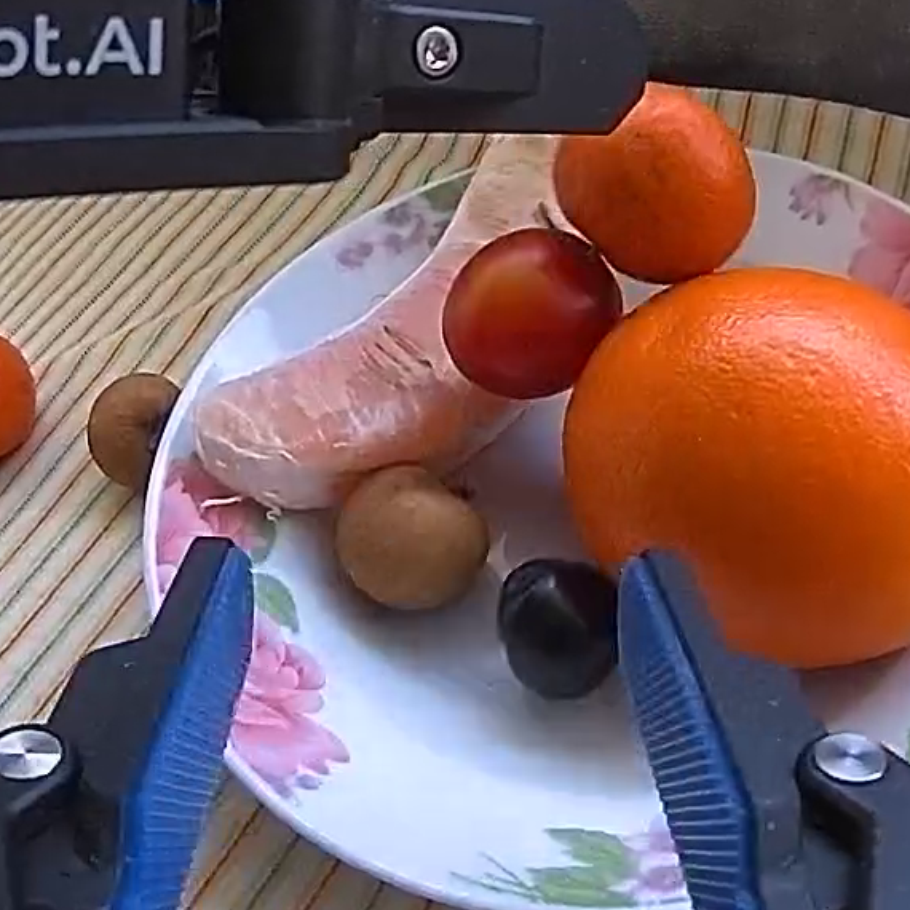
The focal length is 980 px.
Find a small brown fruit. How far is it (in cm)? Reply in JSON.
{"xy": [406, 538], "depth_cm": 17.3}
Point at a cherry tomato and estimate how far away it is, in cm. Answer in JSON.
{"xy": [530, 308], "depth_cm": 17.4}
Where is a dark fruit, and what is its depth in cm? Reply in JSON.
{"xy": [557, 610], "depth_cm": 15.7}
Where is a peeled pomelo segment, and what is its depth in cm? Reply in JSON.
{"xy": [361, 401], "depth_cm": 18.9}
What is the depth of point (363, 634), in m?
0.177
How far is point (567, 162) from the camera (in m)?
0.178
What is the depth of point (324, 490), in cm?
18.8
